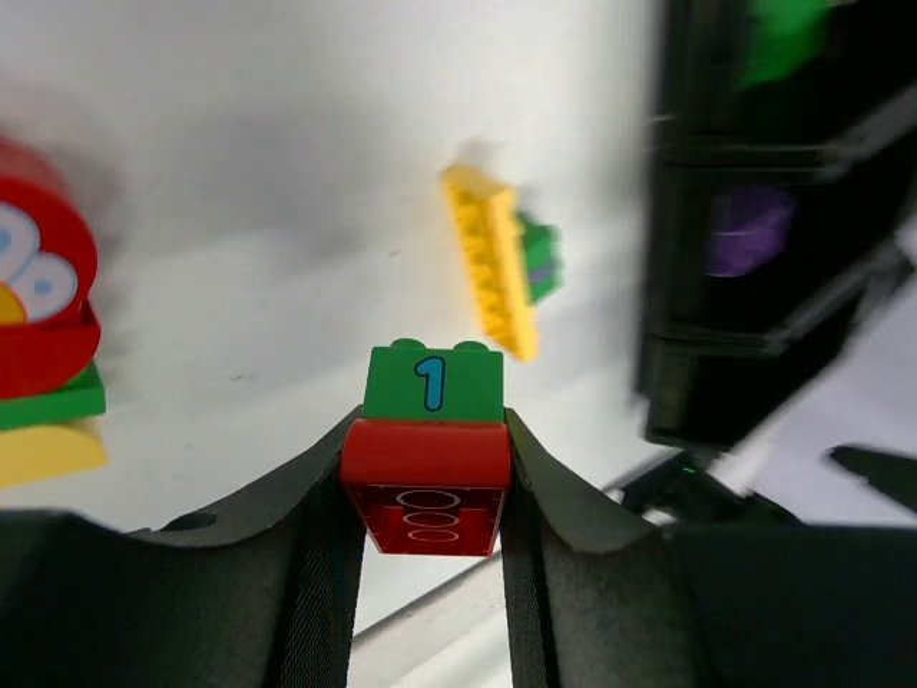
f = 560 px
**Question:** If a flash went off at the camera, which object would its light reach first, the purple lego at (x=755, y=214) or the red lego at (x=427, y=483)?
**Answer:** The red lego.

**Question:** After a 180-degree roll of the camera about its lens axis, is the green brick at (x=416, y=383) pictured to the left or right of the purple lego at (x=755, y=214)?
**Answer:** Right.

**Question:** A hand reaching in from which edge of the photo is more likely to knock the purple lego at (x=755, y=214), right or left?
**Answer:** Right.

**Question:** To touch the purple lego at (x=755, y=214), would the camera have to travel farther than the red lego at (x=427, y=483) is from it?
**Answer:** Yes.

